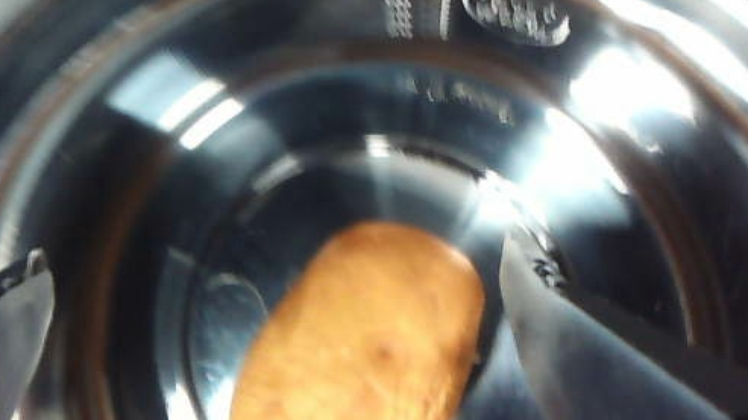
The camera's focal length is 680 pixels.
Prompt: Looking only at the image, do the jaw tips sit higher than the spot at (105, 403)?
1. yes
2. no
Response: 1. yes

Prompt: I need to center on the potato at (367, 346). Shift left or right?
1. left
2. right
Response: 2. right

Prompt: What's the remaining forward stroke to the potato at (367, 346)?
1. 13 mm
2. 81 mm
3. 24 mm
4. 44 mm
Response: 3. 24 mm

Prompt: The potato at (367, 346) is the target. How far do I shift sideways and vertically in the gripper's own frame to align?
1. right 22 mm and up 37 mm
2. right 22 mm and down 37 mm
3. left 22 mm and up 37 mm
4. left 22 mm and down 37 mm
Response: 2. right 22 mm and down 37 mm

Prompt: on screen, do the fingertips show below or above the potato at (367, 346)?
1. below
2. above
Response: 2. above

